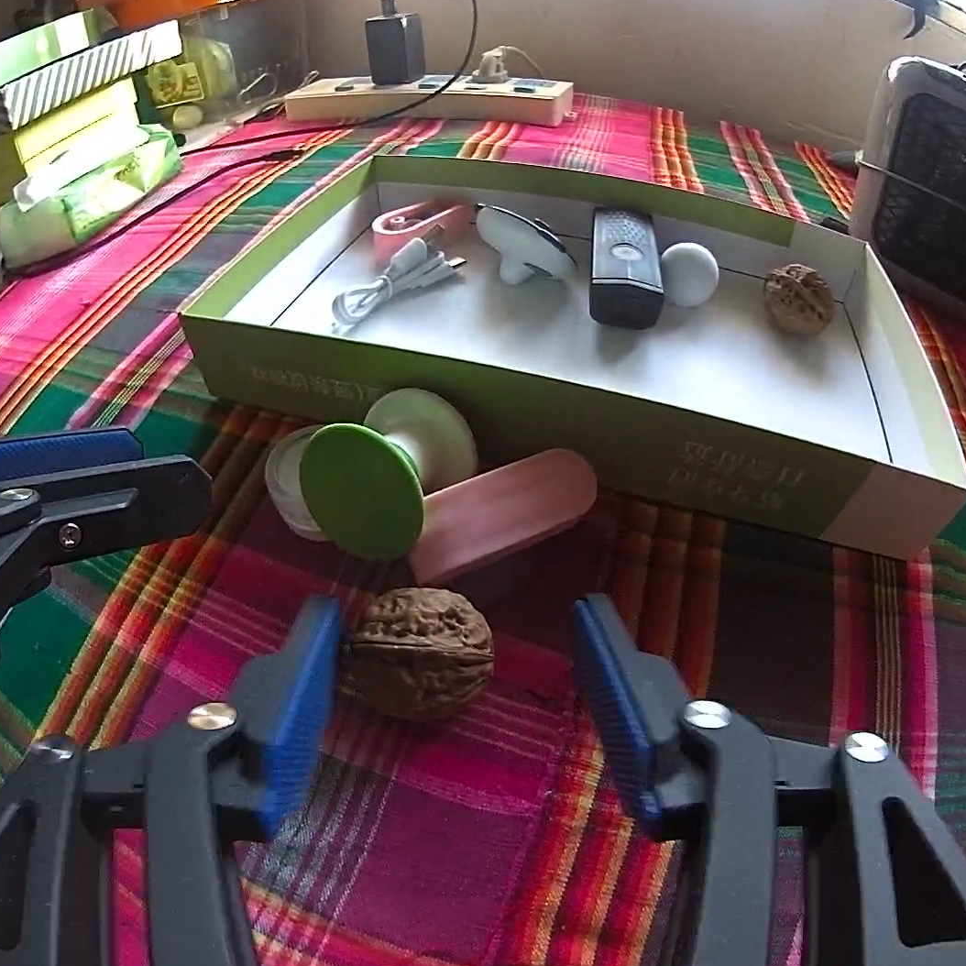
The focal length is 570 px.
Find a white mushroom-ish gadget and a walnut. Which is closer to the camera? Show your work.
White mushroom-ish gadget: pixel (530, 248), depth ≈ 19.5 cm
Walnut: pixel (418, 653), depth ≈ 10.3 cm
Compare the depths: 10.3 < 19.5
Closer to the camera: walnut
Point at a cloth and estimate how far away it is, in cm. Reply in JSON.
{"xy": [464, 882], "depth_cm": 9.2}
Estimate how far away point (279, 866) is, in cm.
9.3
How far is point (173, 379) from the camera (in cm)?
19.4
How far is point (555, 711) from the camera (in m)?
0.115
